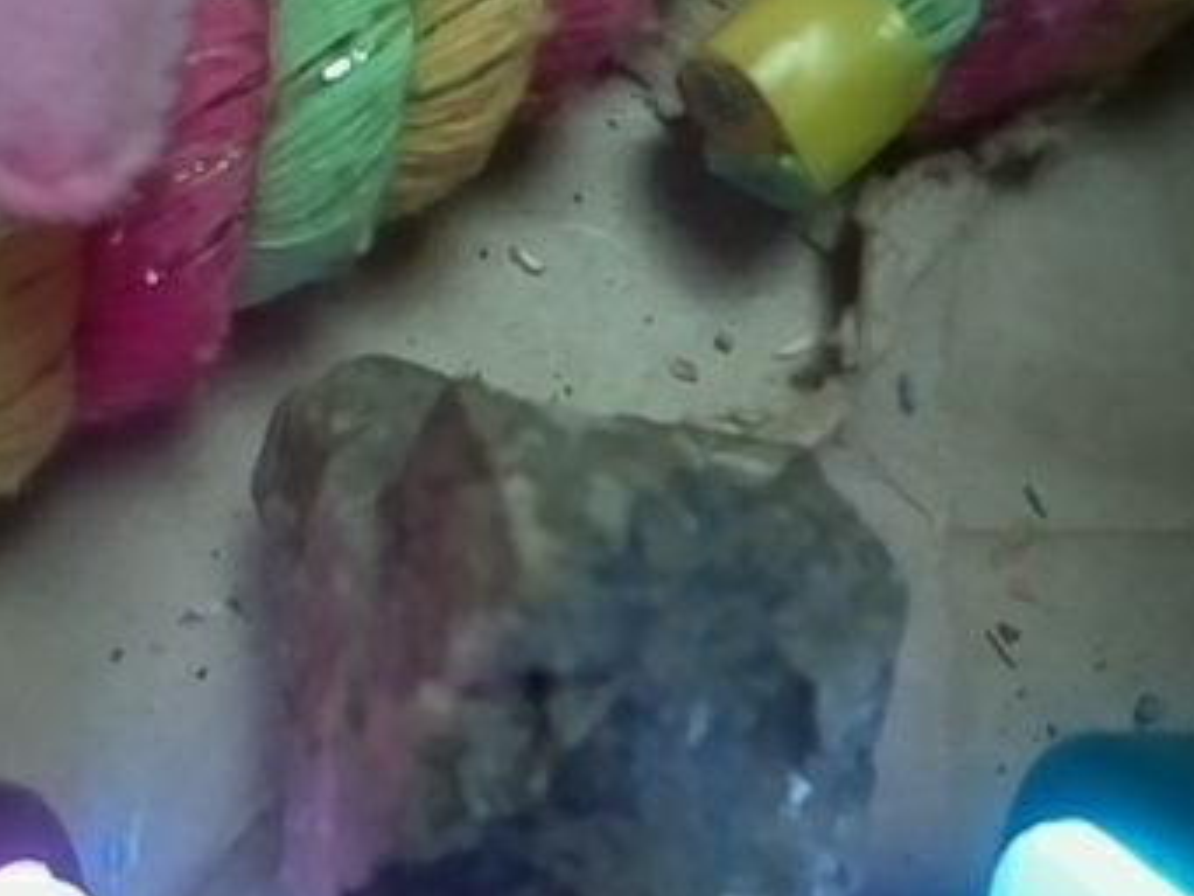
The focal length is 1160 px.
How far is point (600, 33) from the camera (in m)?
0.07
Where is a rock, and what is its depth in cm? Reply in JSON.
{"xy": [568, 733], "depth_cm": 4.7}
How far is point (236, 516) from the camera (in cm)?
7.4
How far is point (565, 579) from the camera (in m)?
0.04
